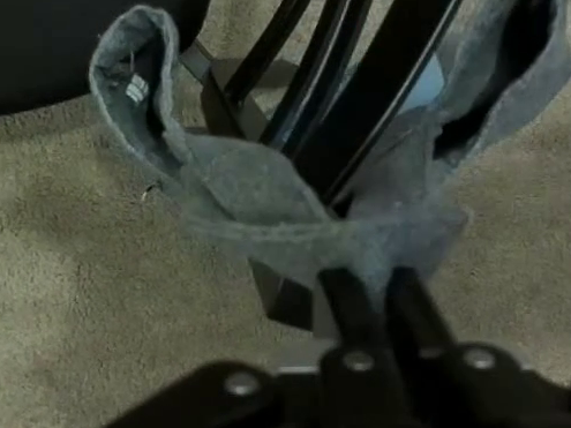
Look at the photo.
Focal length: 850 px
1. depth from camera for the surface at column 321, row 169
approximately 26.6 cm
2. Camera distance of the surface at column 461, row 196?
approximately 112.8 cm
3. Depth reading at the surface at column 141, row 339?
approximately 119.1 cm
4. What's the depth of the surface at column 505, row 308 in this frame?
approximately 115.9 cm
